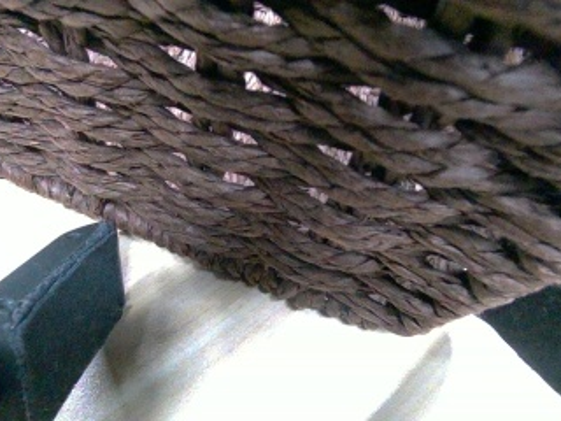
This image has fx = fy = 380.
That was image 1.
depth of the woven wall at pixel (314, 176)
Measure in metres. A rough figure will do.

0.06 meters.

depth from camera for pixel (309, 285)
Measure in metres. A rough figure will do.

0.09 meters.

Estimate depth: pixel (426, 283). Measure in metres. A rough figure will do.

0.07 meters.

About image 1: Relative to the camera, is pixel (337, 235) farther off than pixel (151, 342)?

No.

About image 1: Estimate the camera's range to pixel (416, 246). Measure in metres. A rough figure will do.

0.07 meters.

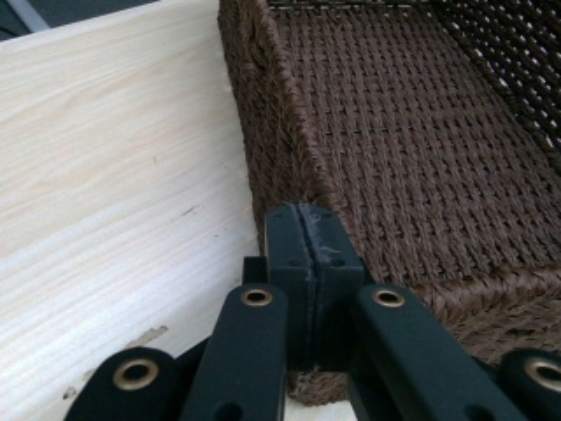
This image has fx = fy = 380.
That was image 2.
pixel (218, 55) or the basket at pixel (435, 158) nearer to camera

The basket at pixel (435, 158).

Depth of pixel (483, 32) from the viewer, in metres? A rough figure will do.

0.36 meters.

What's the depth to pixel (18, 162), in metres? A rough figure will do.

0.26 meters.

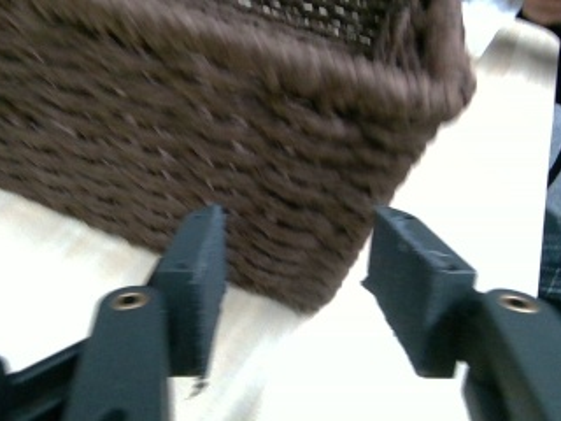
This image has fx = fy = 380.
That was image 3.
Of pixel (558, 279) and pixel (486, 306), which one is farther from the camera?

Pixel (558, 279).

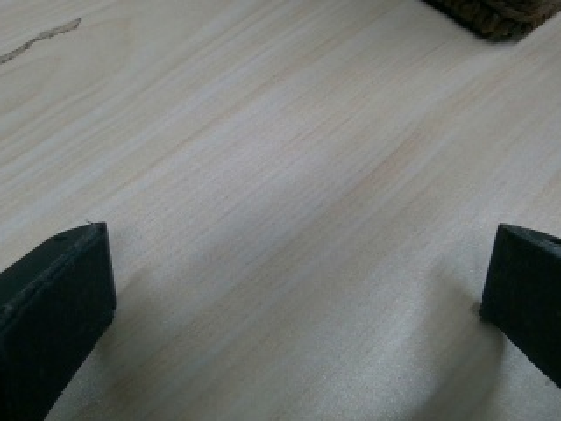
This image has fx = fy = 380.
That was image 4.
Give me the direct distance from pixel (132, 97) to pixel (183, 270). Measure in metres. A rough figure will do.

0.07 meters.

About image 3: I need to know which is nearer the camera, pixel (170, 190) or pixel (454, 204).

Pixel (170, 190).

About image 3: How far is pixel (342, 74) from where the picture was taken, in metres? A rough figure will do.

0.08 meters.

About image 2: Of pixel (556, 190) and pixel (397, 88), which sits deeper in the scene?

Pixel (397, 88).

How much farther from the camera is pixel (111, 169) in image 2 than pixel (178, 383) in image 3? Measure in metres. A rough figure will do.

0.11 meters.

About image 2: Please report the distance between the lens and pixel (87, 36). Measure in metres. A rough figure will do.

0.36 meters.

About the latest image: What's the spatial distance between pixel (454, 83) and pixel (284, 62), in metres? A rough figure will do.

0.06 meters.

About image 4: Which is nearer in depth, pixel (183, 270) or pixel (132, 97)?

Pixel (183, 270).

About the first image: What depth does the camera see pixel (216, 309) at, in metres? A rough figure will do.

0.10 meters.

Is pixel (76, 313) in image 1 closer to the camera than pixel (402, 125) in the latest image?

Yes.

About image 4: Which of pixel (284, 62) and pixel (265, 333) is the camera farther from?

Pixel (284, 62).

